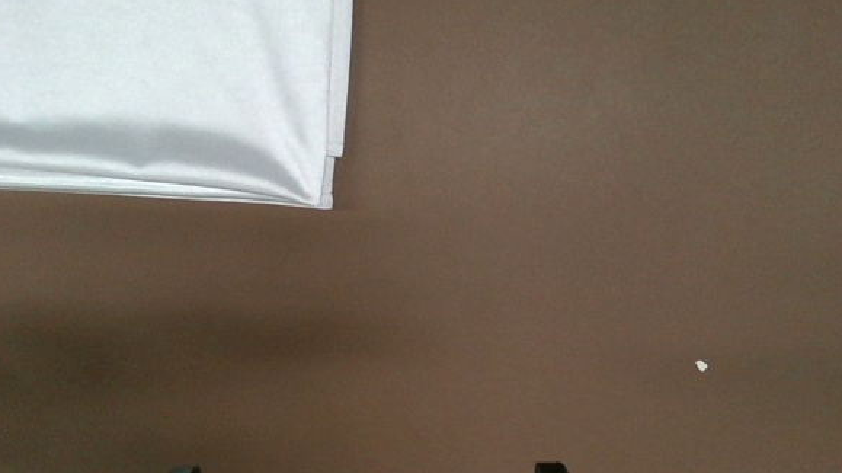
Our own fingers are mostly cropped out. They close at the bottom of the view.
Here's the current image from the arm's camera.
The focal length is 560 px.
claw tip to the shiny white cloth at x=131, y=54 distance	0.36 m
